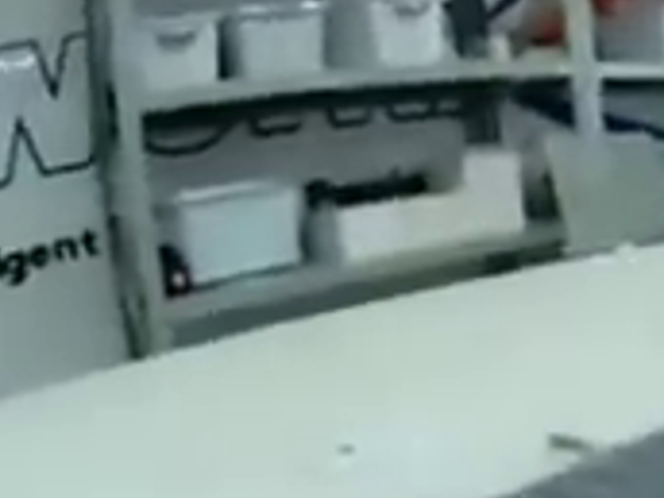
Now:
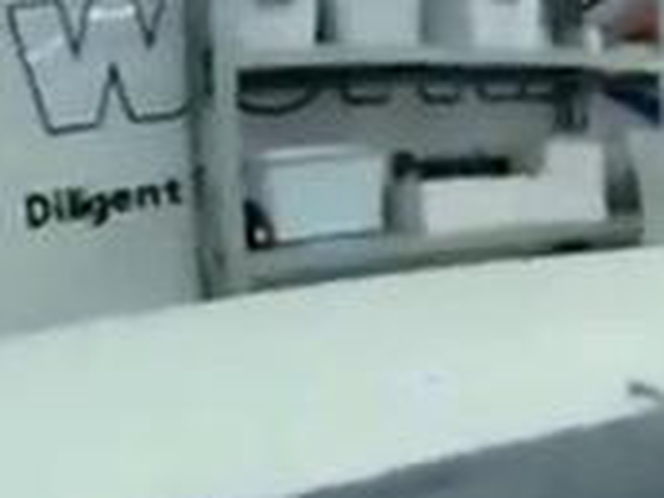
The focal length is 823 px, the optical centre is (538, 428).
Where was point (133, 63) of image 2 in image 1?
[39, 115]
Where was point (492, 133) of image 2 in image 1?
[405, 153]
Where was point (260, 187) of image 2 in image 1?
[176, 230]
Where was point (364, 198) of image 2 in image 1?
[281, 233]
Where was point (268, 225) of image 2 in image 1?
[185, 269]
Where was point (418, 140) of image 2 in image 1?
[332, 168]
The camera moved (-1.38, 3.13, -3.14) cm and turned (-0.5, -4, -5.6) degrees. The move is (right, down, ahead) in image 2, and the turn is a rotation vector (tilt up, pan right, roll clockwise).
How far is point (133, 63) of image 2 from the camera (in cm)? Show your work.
Same point in image 1: (39, 115)
Lens distortion: too large to triangulate
Estimated depth ≈ 223.7 cm
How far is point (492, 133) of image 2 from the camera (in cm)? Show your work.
Same point in image 1: (405, 153)
Lens distortion: too large to triangulate
Estimated depth ≈ 301.6 cm
